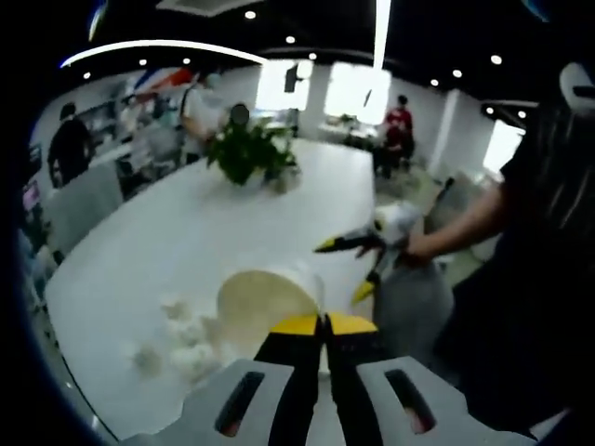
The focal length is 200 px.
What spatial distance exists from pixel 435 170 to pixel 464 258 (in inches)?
121.51

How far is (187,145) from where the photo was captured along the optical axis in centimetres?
117.1

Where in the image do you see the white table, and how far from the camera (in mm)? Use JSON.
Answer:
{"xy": [185, 251], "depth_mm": 505}

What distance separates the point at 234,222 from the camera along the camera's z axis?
2.148 feet

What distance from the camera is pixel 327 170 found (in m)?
1.213

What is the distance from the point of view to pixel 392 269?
0.335m

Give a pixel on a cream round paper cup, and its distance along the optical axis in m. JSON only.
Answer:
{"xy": [261, 307], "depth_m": 0.109}

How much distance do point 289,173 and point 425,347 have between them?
2.656 feet

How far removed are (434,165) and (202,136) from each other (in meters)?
4.772

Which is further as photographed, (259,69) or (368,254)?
(259,69)

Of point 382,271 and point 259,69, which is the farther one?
point 259,69

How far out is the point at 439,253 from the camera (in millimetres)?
347

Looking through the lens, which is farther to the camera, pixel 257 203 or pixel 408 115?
pixel 408 115

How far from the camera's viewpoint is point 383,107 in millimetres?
4011

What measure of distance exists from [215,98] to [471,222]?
1669 mm

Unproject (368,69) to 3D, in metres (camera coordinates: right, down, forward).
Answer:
(1.226, -3.921, 3.583)

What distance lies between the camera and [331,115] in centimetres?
440.1

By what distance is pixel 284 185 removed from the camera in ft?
2.816

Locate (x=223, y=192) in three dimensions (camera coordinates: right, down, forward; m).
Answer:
(-0.432, -0.164, 0.818)
